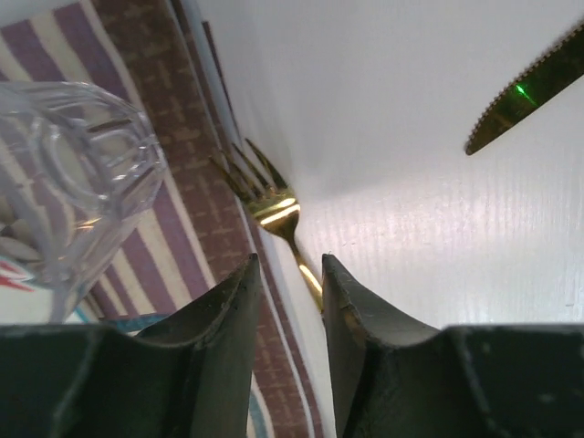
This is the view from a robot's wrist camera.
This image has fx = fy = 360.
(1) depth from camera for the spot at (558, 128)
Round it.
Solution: About 15 centimetres.
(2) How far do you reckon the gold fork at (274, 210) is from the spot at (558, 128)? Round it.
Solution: About 13 centimetres.
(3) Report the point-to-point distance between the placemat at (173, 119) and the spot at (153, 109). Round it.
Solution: About 1 centimetre.
